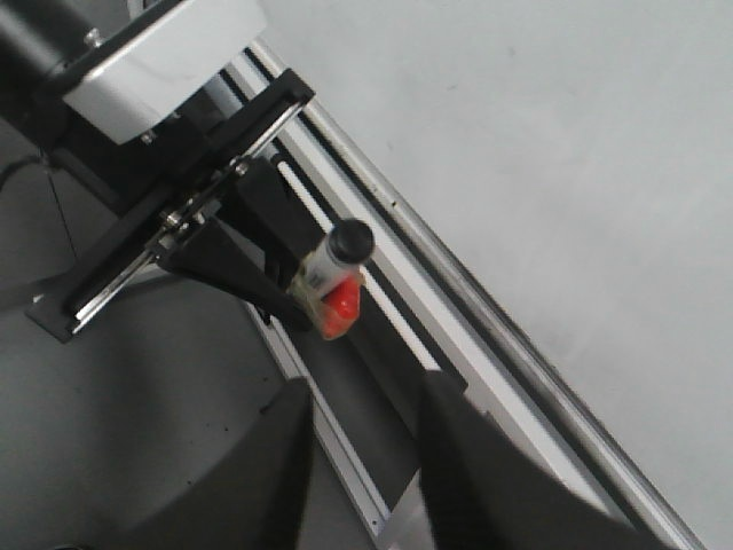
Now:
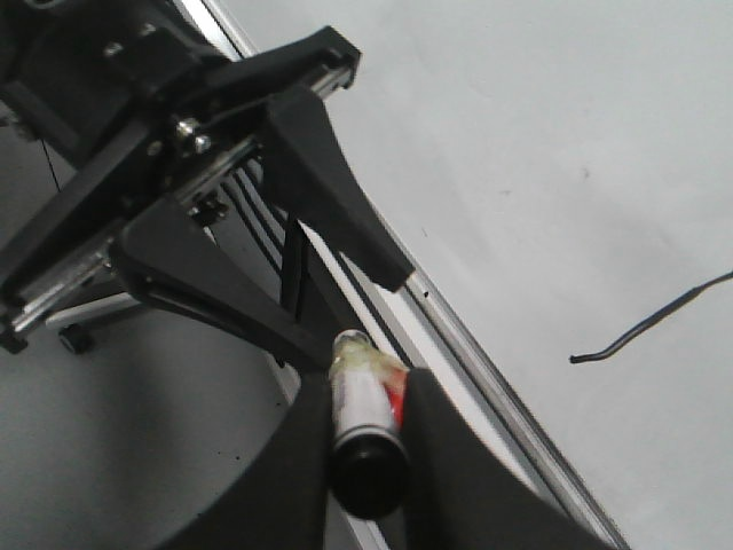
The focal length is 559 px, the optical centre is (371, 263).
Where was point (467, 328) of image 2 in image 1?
[429, 226]
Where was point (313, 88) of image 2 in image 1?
moved
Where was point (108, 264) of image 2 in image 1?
moved
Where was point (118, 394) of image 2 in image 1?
[110, 373]
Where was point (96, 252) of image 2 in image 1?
moved
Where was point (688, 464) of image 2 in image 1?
[605, 291]
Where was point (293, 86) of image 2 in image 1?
moved
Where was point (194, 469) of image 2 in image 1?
[187, 441]
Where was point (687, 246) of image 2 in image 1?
[591, 96]
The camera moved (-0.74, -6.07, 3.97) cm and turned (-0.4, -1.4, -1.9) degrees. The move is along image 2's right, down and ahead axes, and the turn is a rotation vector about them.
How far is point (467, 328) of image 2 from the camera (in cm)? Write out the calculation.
Match in image 1: (429, 226)
Lens distortion: small
Corrected for the turn = (429, 226) rotated by (0.4, 1.4, 1.9) degrees = (444, 224)
Shift in y = 224 - 328 = -104 px
Pixels from centre = 224 - 263 = -39 px
Depth = (focal length × move down - pixels from centre × move ahead) / shift = (559 × (-6.07) - (-39) × 3.97) / (-104) = (-3393.13 - (-154.83)) / (-104) = -3238.3 / (-104) = 31.1 cm
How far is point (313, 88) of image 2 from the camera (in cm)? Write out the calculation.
Match in image 1: it moved, so can't triangulate
Estimated depth ≈ 19.8 cm
